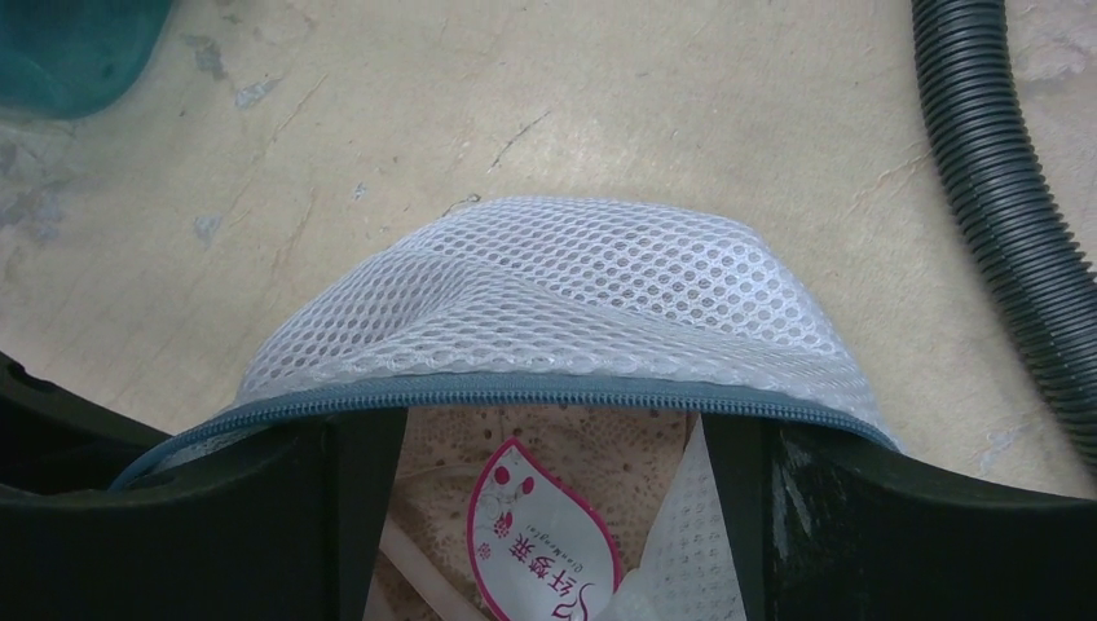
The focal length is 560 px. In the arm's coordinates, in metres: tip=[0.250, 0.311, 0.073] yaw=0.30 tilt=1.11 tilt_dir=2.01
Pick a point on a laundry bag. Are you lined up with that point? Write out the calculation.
Laundry bag: pixel (562, 322)
Going straight down, the gripper lands at: (553, 377)
Gap right in the picture: about 0.016 m
Gap up in the picture: about 0.005 m
Picture right, in the arm's axes = (cos(yaw), sin(yaw)) = (cos(0.30), sin(0.30)) = (0.955, 0.296)
Picture up, in the arm's axes = (-sin(yaw), cos(yaw)) = (-0.296, 0.955)
Move = gap right * picture right + gap up * picture up = 0.016 * (0.955, 0.296) + 0.005 * (-0.296, 0.955) = (0.014, 0.010) m
Goal = tip + move = (0.250, 0.311) + (0.014, 0.010) = (0.264, 0.321) m
Distance to move = sqrt(0.014^2 + 0.010^2) = 0.017 m
Lined up (within 0.02 m)? 0.017 < 0.02, so yes
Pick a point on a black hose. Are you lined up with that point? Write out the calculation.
Black hose: pixel (1030, 259)
Going straight down, the gripper lands at: (553, 377)
Gap right in the picture: about 0.133 m
Gap up in the picture: about 0.034 m
Picture right, in the arm's axes = (cos(yaw), sin(yaw)) = (cos(0.30), sin(0.30)) = (0.955, 0.296)
Picture up, in the arm's axes = (-sin(yaw), cos(yaw)) = (-0.296, 0.955)
Move = gap right * picture right + gap up * picture up = 0.133 * (0.955, 0.296) + 0.034 * (-0.296, 0.955) = (0.117, 0.072) m
Goal = tip + move = (0.250, 0.311) + (0.117, 0.072) = (0.367, 0.383) m
Distance to move = sqrt(0.117^2 + 0.072^2) = 0.137 m
Lined up (within 0.02 m)? 0.137 >= 0.02, so no
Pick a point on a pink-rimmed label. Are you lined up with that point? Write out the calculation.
Pink-rimmed label: pixel (542, 550)
Going straight down, the gripper lands at: (553, 377)
Gap right in the picture: about -0.024 m
Gap up in the picture: about -0.057 m
Picture right, in the arm's axes = (cos(yaw), sin(yaw)) = (cos(0.30), sin(0.30)) = (0.955, 0.296)
Picture up, in the arm's axes = (-sin(yaw), cos(yaw)) = (-0.296, 0.955)
Move = gap right * picture right + gap up * picture up = -0.024 * (0.955, 0.296) + (-0.057) * (-0.296, 0.955) = (-0.006, -0.062) m
Goal = tip + move = (0.250, 0.311) + (-0.006, -0.062) = (0.244, 0.249) m
Distance to move = sqrt((-0.006)^2 + (-0.062)^2) = 0.062 m
Lined up (within 0.02 m)? 0.062 >= 0.02, so no
